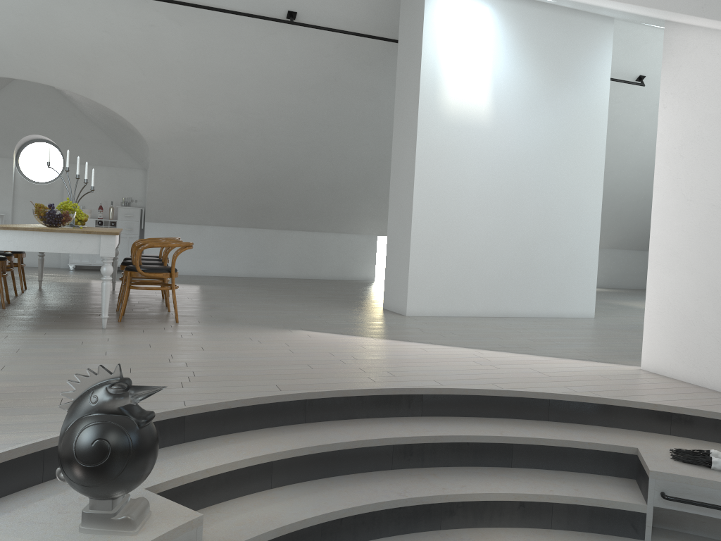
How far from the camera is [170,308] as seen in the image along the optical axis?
6.57m

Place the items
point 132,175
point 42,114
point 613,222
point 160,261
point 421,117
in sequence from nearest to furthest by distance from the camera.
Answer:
point 160,261, point 421,117, point 42,114, point 132,175, point 613,222

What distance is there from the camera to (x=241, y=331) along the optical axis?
5.39 metres

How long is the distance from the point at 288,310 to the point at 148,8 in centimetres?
402

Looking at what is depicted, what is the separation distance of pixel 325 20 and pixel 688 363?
597 centimetres

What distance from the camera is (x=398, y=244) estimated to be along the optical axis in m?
7.40

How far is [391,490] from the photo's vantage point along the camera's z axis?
3036 mm

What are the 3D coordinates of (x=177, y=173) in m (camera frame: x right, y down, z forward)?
(-2.93, -1.25, 10.02)

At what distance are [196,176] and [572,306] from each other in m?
6.10

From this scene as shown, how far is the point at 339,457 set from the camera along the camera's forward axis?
10.4ft

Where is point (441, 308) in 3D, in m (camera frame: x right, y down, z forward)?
(0.95, 0.66, 7.26)

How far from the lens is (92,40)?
25.5 feet

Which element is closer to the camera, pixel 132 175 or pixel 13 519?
pixel 13 519

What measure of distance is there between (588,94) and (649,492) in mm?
5935

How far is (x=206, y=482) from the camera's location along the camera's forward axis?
273cm

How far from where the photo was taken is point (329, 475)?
3154 mm

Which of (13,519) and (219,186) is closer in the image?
(13,519)

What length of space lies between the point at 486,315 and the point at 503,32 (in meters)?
3.36

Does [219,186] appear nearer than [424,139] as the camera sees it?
No

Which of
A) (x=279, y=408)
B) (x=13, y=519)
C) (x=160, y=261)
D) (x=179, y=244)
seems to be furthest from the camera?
(x=160, y=261)

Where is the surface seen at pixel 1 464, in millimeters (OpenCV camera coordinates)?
(-1339, 794, 2329)

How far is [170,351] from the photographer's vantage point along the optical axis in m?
4.37

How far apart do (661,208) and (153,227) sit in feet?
28.4
